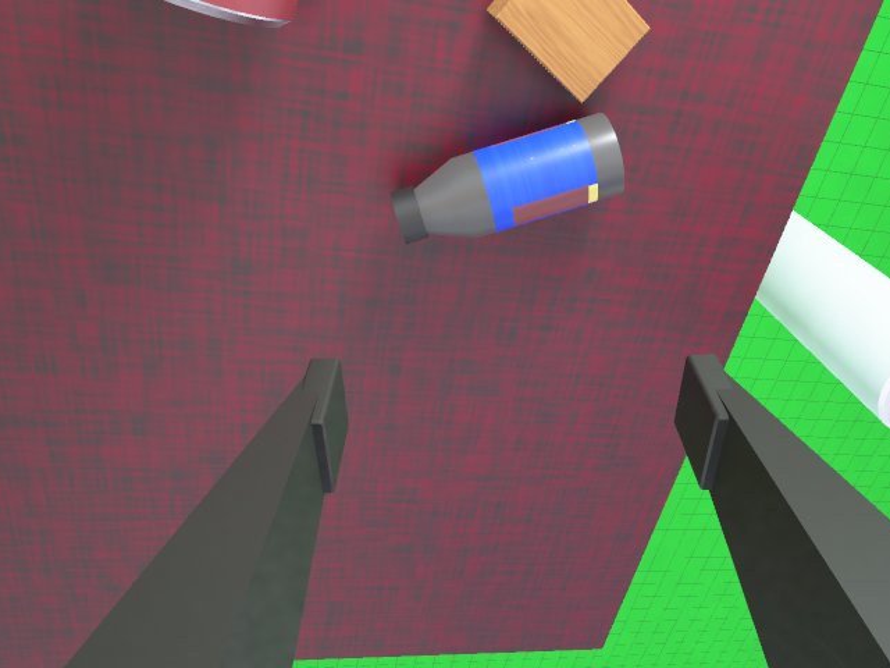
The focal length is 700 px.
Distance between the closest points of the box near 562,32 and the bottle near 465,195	1.0cm
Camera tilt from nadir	33 degrees
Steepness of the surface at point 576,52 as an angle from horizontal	0 degrees
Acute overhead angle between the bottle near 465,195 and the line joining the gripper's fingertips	14 degrees
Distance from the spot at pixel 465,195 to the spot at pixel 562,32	9.4cm
